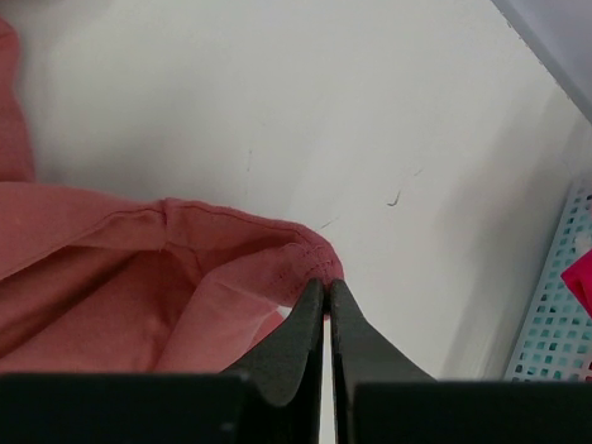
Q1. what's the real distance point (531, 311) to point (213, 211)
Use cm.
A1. 32.0

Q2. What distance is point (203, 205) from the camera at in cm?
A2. 19.1

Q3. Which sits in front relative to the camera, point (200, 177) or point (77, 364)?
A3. point (77, 364)

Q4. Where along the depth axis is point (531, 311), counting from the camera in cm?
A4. 39.8

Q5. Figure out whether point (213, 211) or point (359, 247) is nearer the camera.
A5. point (213, 211)

